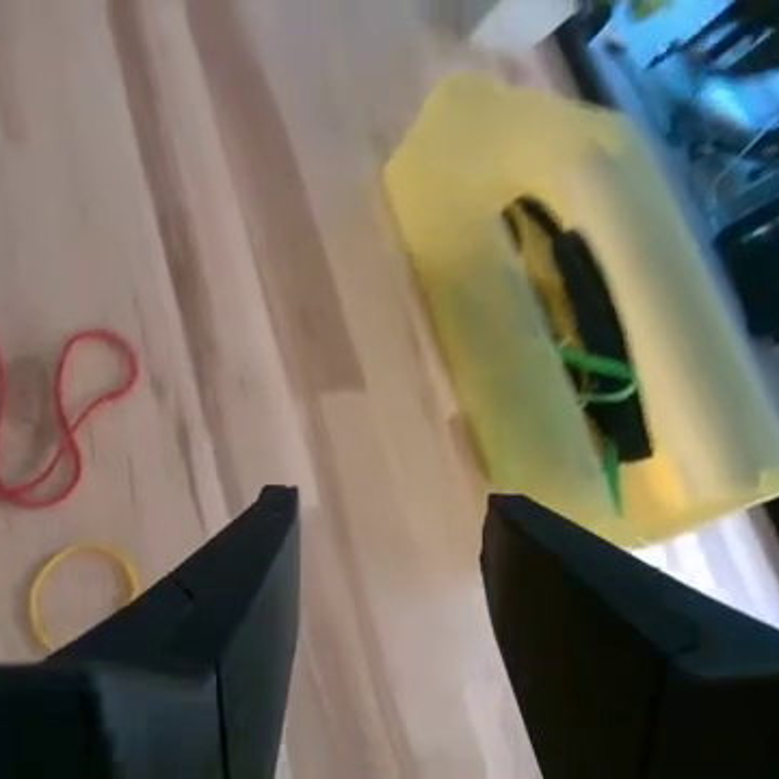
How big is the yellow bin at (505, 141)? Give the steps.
True size ≈ 27.4 cm
Opposite edges: (465, 75), (671, 535)
Apparent size = sqrt((671 - 465)^2 + (535 - 75)^2) = 504 px
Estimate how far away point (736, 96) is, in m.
3.010
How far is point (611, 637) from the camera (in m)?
0.066
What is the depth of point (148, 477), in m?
0.258
